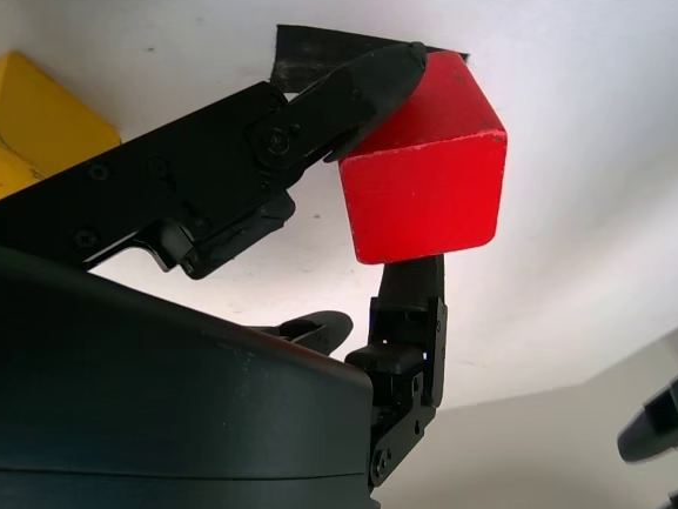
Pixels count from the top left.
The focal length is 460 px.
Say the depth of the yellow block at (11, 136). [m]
Approx. 0.131 meters
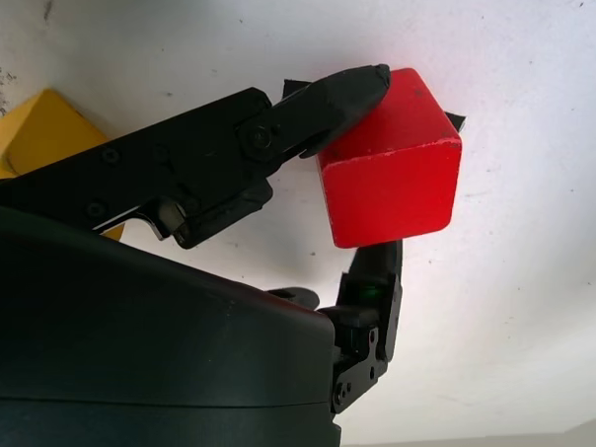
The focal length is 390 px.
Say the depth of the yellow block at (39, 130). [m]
Approx. 0.131 meters
